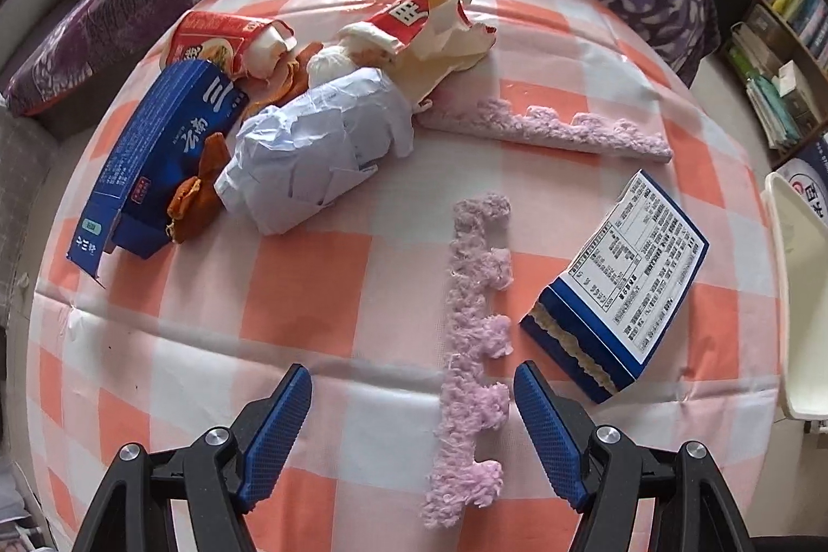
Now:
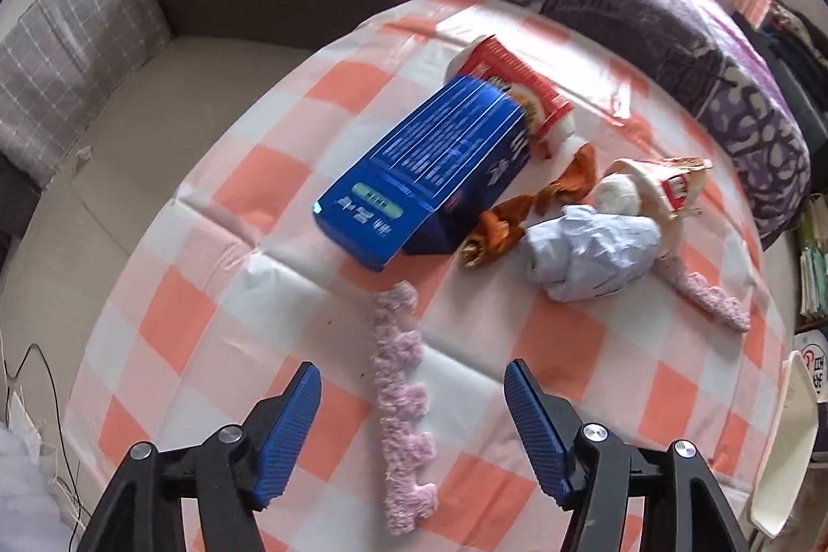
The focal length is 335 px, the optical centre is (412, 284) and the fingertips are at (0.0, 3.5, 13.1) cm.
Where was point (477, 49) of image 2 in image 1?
[176, 33]
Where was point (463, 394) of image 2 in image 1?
[205, 381]
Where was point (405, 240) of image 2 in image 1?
[103, 250]
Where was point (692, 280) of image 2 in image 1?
[524, 117]
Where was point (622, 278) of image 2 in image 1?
[321, 163]
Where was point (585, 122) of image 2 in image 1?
[320, 26]
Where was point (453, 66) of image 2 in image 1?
[162, 63]
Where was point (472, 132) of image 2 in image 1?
[155, 115]
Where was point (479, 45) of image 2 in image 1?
[178, 29]
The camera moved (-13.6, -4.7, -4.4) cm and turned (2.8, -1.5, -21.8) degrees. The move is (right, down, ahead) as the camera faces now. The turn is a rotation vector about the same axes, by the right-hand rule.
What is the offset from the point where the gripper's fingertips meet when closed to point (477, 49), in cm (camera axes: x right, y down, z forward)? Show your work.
In image 1: (176, 33)
Lens distortion: too large to triangulate
Depth by eye ≈ 19.7 cm
Right of the camera ≈ 4.7 cm
Down from the camera ≈ -17.2 cm
From the fingertips = (right, down, depth) - fingertips = (4.7, -17.2, 19.7) - (0.0, 3.5, 13.1) = (4.7, -20.7, 6.6) cm
If I closed now, would that point be between the fingertips? no
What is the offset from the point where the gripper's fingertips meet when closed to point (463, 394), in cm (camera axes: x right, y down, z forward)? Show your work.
In image 1: (205, 381)
Lens distortion: too large to triangulate
Depth by eye ≈ 18.0 cm
Right of the camera ≈ 2.8 cm
Down from the camera ≈ 6.2 cm
From the fingertips = (right, down, depth) - fingertips = (2.8, 6.2, 18.0) - (0.0, 3.5, 13.1) = (2.8, 2.7, 4.9) cm
If I closed now, would that point be between the fingertips? no
